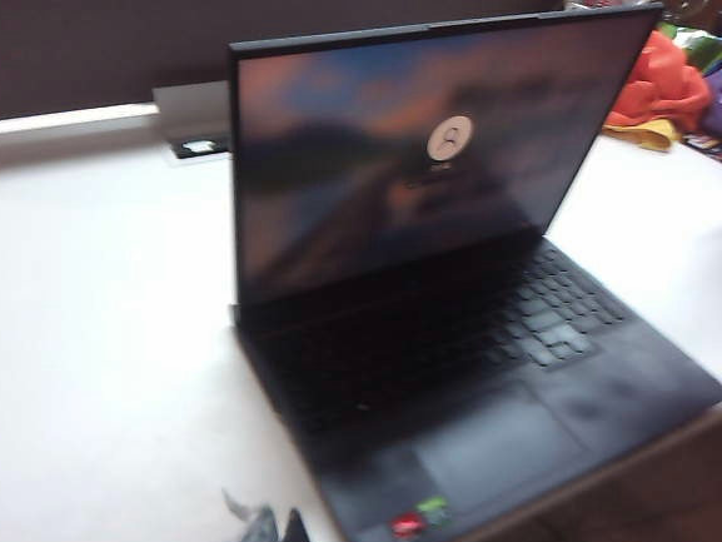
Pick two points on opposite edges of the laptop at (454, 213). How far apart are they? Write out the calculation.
Actual size ≈ 32.5 cm
Opposite edges: (423, 25), (504, 512)
Size in the image = sqrt((504 - 423)^2 + (512 - 25)^2) = 494 px
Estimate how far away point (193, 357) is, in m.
0.492
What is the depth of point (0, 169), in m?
0.691
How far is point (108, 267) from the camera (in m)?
0.571
